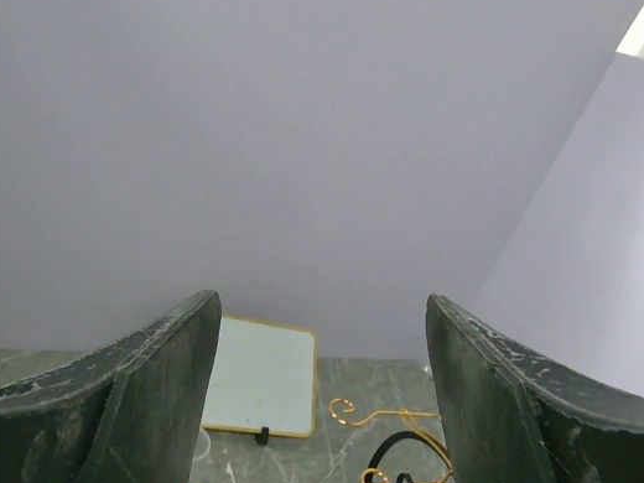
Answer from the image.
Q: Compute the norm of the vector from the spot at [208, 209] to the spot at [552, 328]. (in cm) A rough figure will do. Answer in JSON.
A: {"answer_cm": 76}
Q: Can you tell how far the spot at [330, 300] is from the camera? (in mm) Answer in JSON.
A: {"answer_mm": 1085}
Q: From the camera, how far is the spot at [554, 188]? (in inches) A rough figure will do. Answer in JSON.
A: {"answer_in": 43}
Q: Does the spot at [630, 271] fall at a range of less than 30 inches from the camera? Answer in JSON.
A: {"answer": false}
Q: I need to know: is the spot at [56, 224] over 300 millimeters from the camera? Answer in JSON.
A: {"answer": true}
